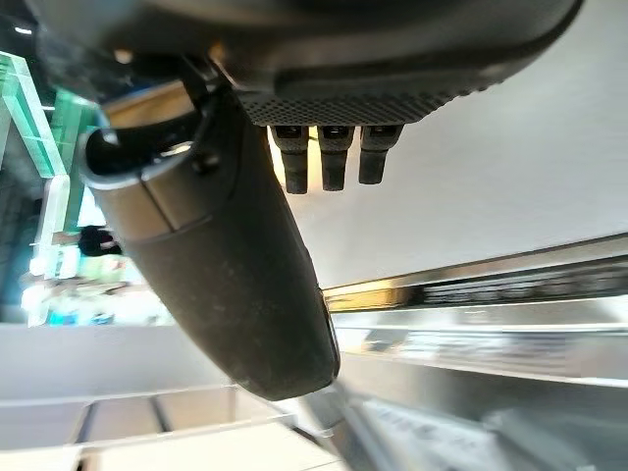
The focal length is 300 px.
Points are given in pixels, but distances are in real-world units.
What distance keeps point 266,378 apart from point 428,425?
0.22 meters

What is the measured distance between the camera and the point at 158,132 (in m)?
0.05

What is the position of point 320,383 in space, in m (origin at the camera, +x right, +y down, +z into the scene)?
(0.002, 0.045, 0.097)

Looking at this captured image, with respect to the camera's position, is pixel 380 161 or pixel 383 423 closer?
pixel 380 161

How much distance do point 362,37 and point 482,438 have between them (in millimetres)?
256

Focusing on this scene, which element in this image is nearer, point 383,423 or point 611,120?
point 611,120

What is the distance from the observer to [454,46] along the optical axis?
4.5cm

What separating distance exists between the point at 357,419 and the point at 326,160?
291mm

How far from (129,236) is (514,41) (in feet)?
0.24

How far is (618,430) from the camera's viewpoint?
0.14 metres

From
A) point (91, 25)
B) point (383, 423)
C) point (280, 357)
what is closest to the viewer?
point (91, 25)

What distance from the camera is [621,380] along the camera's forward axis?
0.14 metres

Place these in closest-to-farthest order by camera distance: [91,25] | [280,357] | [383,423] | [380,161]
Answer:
[91,25], [280,357], [380,161], [383,423]

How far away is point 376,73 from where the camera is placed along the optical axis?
51 millimetres

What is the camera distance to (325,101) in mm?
63

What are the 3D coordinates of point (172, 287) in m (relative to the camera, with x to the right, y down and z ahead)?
(-0.031, 0.009, 0.064)

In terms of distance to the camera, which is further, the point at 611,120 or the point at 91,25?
the point at 611,120

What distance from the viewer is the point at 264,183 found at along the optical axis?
6.2 centimetres

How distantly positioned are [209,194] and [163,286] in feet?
0.09

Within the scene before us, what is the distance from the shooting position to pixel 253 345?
0.08 meters

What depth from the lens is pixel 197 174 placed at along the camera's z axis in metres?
0.05

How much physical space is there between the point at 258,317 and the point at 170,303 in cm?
2.1

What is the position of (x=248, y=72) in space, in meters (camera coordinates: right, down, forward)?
(-0.011, -0.029, 0.050)
